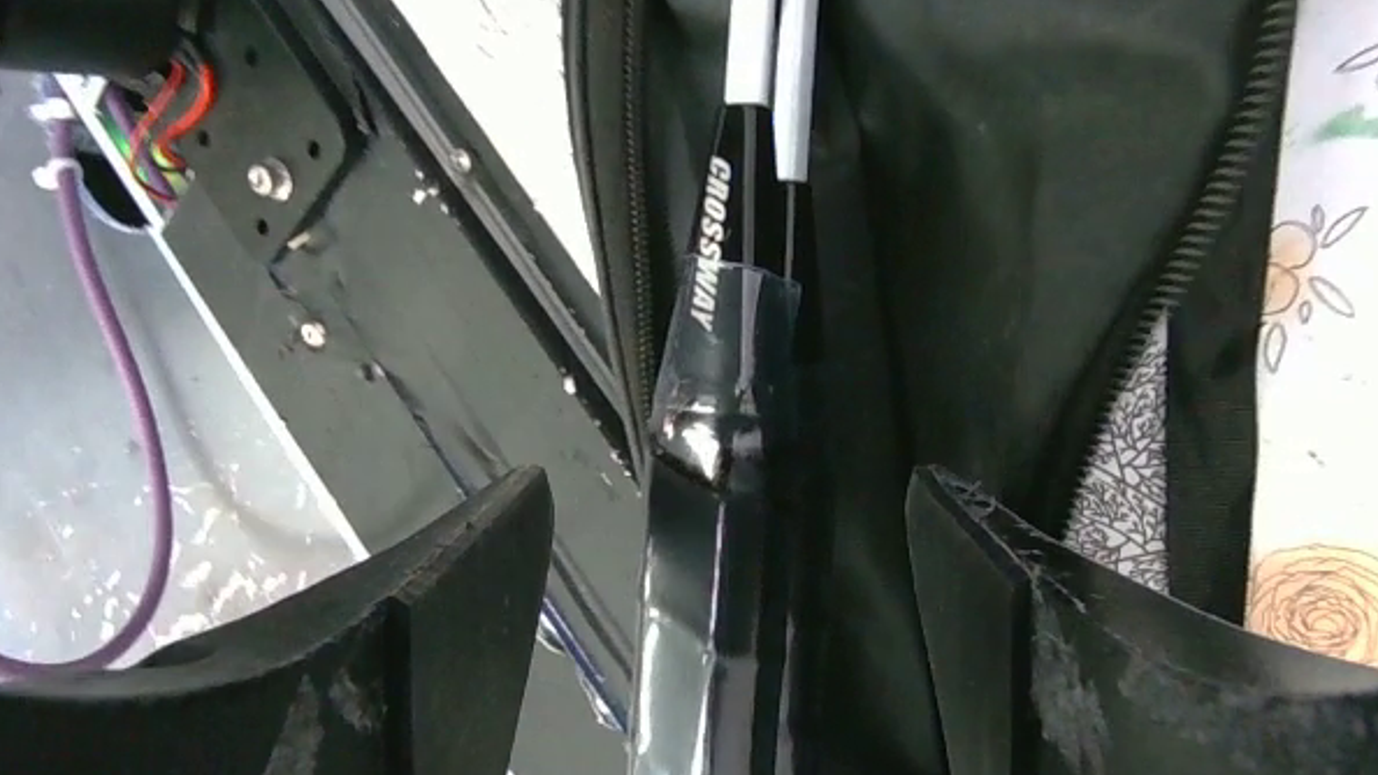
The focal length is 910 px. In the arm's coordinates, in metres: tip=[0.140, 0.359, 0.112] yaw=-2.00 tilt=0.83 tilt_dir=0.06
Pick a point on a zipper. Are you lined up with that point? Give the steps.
Zipper: pixel (1267, 73)
Where the gripper would land, going straight down: (722, 490)
Offset right in the picture ≈ 0.078 m
Offset up in the picture ≈ 0.071 m
Picture right, in the arm's axes = (cos(yaw), sin(yaw)) = (cos(-2.00), sin(-2.00)) = (-0.416, -0.909)
Picture up, in the arm's axes = (-sin(yaw), cos(yaw)) = (0.909, -0.416)
Move = offset right * picture right + offset up * picture up = 0.078 * (-0.416, -0.909) + 0.071 * (0.909, -0.416) = (0.032, -0.100) m
Target = tip + move = (0.140, 0.359) + (0.032, -0.100) = (0.172, 0.259) m
Length of the move = sqrt(0.032^2 + (-0.100)^2) = 0.105 m
Lined up (within 0.02 m)? 0.105 >= 0.02, so no
